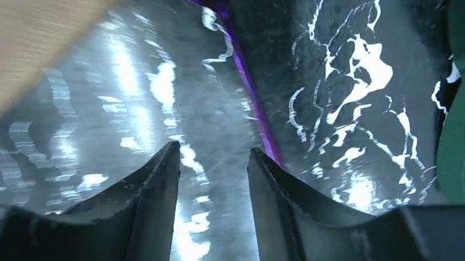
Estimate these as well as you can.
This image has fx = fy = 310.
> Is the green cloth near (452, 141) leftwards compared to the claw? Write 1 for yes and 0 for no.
0
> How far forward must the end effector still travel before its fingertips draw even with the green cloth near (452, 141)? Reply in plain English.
The remaining forward travel before the fingers are even with the green cloth near (452, 141) is 30 millimeters.
